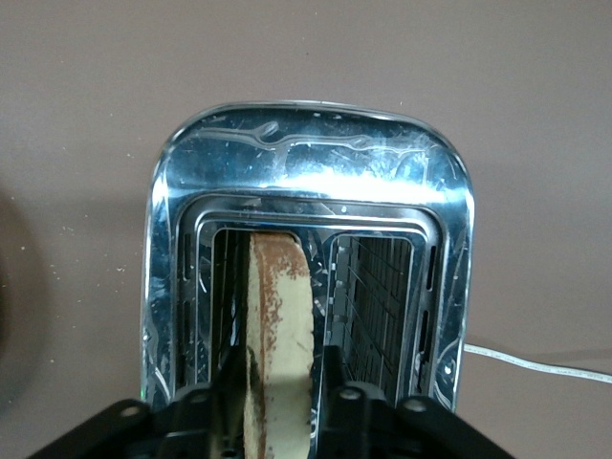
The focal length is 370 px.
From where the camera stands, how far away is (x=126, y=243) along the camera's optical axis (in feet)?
1.097

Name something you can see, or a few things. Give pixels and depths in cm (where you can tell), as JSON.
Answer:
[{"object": "toaster", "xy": [306, 152], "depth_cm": 15.7}, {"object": "white cord", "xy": [535, 364]}, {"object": "toast", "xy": [276, 316], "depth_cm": 12.8}]

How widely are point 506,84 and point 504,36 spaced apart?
0.042 m

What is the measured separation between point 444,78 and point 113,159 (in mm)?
305

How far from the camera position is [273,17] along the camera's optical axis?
0.318 m

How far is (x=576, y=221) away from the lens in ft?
1.177

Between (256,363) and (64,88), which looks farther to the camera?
(64,88)

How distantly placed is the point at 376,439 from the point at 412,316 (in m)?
0.081

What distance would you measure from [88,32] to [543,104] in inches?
16.14

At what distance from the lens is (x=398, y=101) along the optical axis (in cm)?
33.3

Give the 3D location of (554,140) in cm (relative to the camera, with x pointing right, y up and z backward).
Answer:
(23.3, 8.6, -34.7)

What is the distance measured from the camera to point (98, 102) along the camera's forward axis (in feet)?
1.040

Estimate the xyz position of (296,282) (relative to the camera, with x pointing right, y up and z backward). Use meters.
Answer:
(-0.004, -0.018, -0.131)

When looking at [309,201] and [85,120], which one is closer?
[309,201]

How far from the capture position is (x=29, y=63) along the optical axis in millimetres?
309

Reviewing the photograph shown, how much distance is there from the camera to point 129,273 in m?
0.338

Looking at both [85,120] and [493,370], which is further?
[493,370]

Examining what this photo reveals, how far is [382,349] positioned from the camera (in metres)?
0.207
